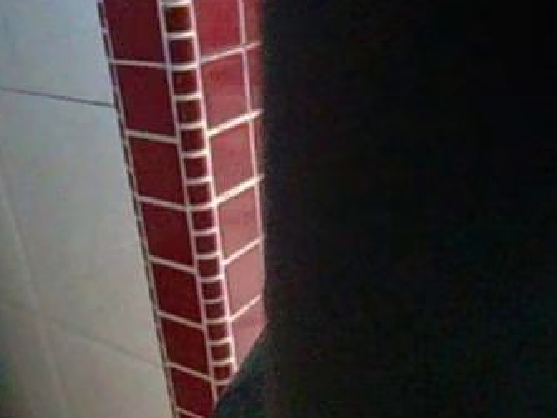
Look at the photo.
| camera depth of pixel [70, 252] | 22.2 in |
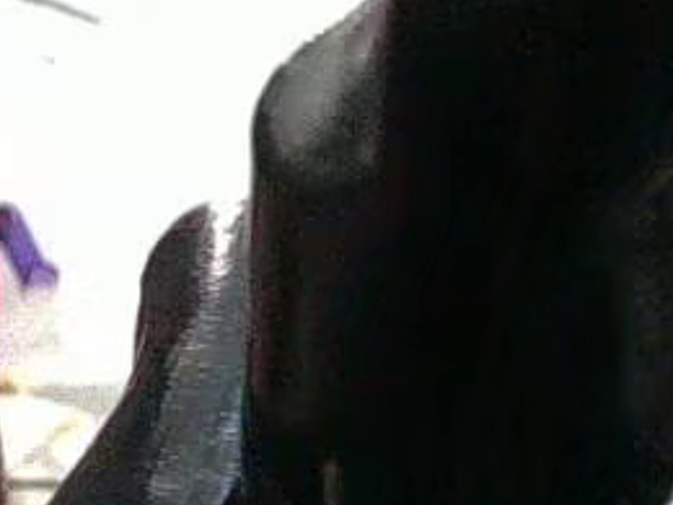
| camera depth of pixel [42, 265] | 49.8 in |
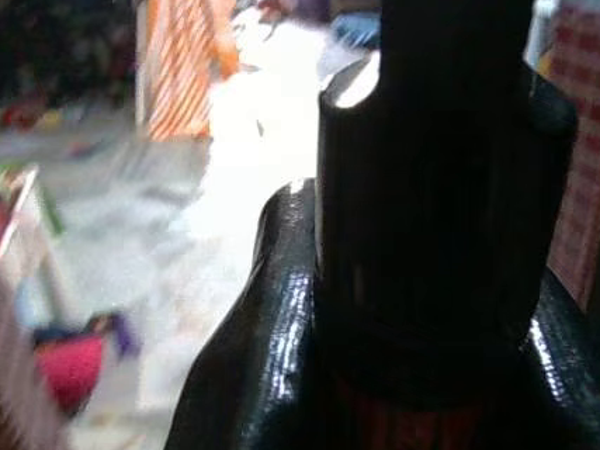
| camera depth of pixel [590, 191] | 33.8 in |
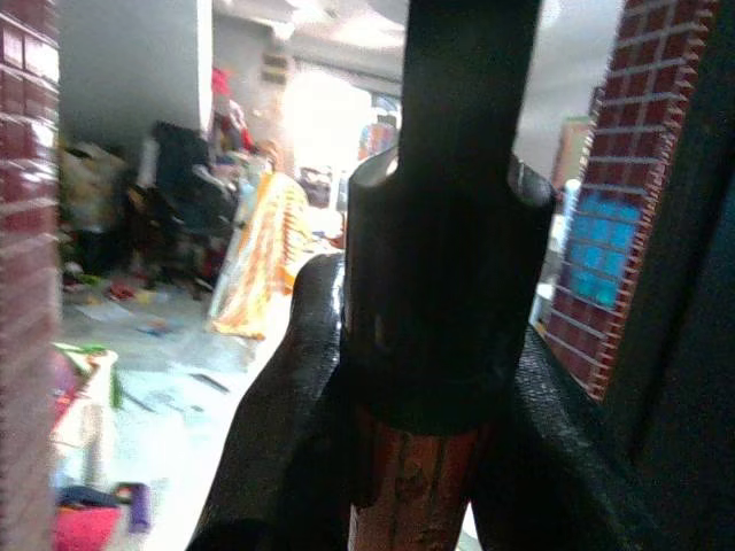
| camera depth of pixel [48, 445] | 27.8 in |
